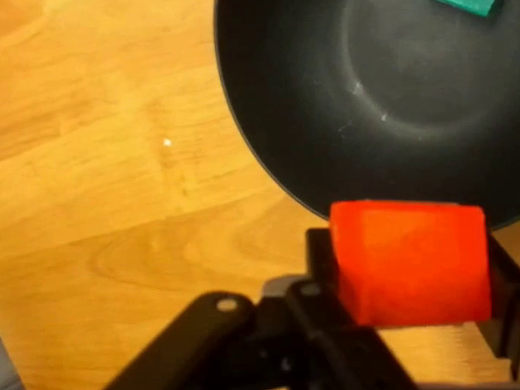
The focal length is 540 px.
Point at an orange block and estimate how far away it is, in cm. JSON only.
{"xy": [409, 245], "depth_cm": 14.0}
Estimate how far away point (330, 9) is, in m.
0.276
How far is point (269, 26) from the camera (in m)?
0.263
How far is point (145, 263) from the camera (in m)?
0.415
